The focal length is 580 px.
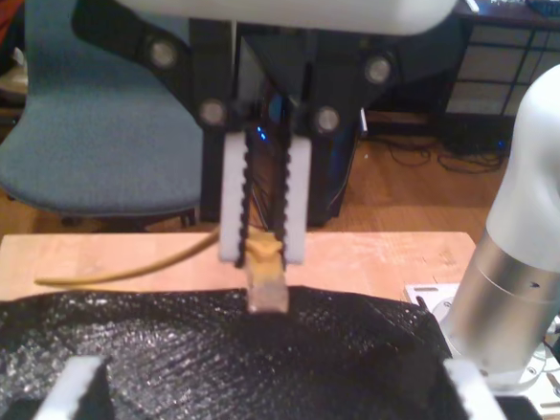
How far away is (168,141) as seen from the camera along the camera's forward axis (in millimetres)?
1345

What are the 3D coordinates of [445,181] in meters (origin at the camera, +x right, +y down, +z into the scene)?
(0.623, -0.108, 2.202)

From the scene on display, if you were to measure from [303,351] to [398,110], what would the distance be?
215.2 cm

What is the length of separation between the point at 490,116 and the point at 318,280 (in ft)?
6.708

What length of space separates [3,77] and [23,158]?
1.881 ft

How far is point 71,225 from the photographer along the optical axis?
1703 millimetres

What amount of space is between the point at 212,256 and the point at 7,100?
155.2 cm

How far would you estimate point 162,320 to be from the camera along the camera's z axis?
489 mm

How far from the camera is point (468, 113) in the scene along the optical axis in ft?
8.084

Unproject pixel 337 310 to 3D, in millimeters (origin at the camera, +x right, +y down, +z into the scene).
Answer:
(52, 91, 525)

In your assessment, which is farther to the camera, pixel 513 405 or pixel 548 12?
pixel 548 12

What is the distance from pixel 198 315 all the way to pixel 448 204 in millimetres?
1725

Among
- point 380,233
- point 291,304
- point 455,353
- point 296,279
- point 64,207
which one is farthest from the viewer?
point 64,207

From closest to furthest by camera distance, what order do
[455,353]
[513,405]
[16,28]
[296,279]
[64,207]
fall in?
[513,405]
[455,353]
[296,279]
[64,207]
[16,28]

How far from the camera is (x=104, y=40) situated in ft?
0.558

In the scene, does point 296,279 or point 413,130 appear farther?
point 413,130

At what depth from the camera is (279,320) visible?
0.507 meters

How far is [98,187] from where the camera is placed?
119.0 centimetres

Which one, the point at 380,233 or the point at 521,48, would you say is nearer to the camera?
the point at 380,233

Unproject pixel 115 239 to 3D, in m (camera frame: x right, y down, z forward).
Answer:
(-0.195, 0.035, 0.695)

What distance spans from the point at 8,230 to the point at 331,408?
1.498 m

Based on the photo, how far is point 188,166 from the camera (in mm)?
1274

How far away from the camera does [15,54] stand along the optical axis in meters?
1.647
